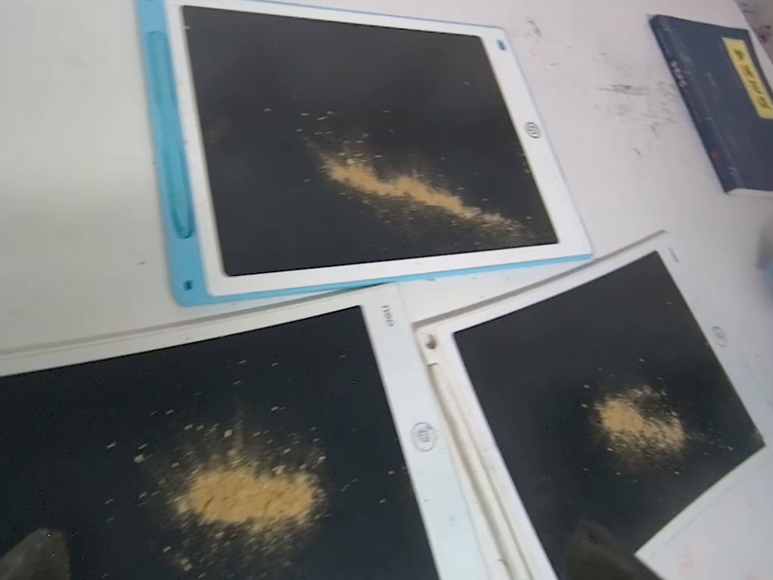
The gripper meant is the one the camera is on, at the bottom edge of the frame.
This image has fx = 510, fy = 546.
If the end effector should aim straight at the drawing tablet located at (354, 153), what in-plane move is needed?
About 2.2 centimetres to the right and 0.2 centimetres up.
Along the gripper's forward direction, how far do the fingertips have left to the drawing tablet located at (354, 153)?
Close to 24.7 centimetres.
